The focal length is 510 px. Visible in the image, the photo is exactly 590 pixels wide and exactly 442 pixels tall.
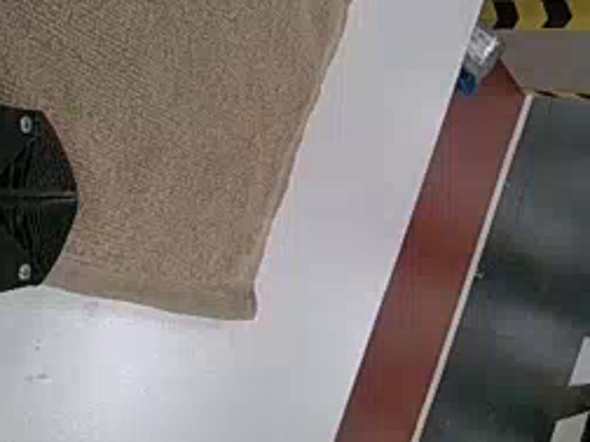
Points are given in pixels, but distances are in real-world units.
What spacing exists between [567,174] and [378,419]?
2.506 metres

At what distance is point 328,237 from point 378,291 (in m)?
0.092

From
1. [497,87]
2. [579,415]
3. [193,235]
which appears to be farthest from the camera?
[579,415]

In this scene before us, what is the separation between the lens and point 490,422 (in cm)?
395.3

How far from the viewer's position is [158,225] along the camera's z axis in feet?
0.755

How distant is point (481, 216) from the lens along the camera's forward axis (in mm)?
2793

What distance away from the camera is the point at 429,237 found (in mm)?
2371

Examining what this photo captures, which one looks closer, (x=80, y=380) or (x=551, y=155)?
(x=80, y=380)

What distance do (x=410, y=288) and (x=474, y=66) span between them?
3.236 feet

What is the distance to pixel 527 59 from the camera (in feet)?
7.771

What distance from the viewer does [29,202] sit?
6.65 inches

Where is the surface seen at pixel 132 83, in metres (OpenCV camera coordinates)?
(-0.068, -0.058, 0.205)

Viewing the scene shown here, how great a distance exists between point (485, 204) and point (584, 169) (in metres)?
1.946

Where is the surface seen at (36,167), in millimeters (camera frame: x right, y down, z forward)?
(-92, -19, 171)

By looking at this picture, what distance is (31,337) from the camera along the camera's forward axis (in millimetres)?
207

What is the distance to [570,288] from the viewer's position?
4.853 m

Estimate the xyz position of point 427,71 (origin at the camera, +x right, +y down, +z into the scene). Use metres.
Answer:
(0.100, -0.115, 0.395)

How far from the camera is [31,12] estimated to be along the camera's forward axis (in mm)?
170

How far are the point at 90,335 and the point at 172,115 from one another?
0.108 m

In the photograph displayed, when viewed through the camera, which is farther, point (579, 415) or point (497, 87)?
point (579, 415)

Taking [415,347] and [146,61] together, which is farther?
[415,347]

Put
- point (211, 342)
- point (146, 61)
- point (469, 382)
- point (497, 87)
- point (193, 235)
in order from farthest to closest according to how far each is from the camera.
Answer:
point (469, 382), point (497, 87), point (211, 342), point (193, 235), point (146, 61)

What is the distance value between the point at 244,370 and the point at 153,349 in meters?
0.075
